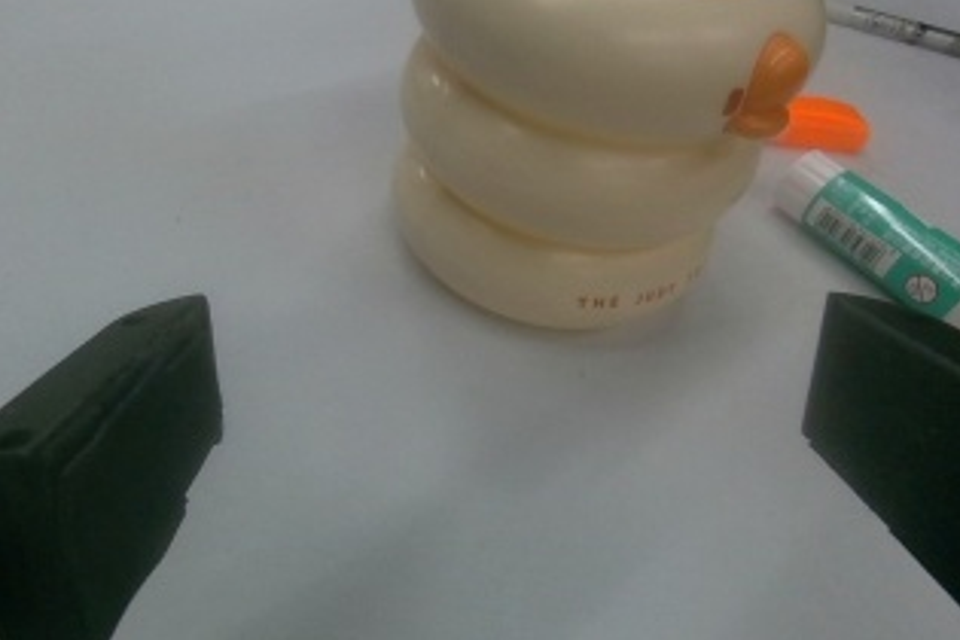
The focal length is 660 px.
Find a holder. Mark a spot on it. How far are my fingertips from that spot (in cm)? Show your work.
Where the fingertips would meet: at (505, 324), depth: about 11.4 cm
Holder: at (601, 111), depth: about 13.9 cm
Ahead = object depth - fingertip depth = 13.9 - 11.4 = 2.5 cm
Right of the fingertips: about 2.3 cm
Down from the fingertips: about -4.3 cm
Total distance = sqrt(ahead^2 + right^2 + down^2) = sqrt(2.5^2 + 2.3^2 + (-4.3)^2) = 5.5 cm
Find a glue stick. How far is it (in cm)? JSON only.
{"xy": [921, 242], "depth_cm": 21.5}
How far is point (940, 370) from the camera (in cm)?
7.2
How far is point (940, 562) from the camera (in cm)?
7.2
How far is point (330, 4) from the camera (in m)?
0.326
